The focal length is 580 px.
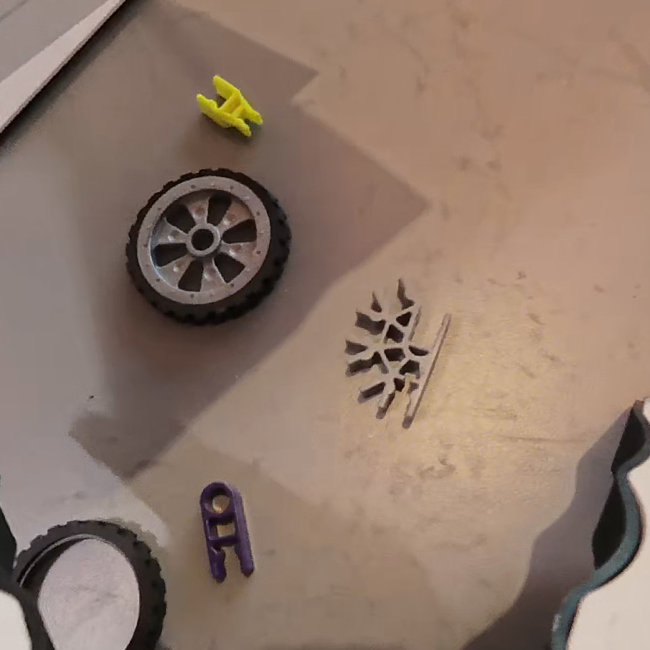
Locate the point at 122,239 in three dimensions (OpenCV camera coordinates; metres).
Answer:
(-0.061, -0.023, 0.178)

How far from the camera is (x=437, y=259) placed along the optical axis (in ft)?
0.53

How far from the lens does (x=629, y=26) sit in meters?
0.18

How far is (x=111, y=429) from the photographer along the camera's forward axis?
0.513 feet

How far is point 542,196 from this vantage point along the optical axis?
16.5 cm

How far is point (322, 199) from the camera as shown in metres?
0.17

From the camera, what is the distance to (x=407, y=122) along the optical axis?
17.9 centimetres

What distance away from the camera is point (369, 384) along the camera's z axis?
0.15m

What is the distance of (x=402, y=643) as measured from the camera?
0.13m

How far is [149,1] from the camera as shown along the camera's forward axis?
20.9cm

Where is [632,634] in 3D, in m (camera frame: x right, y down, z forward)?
(0.038, 0.038, 0.066)
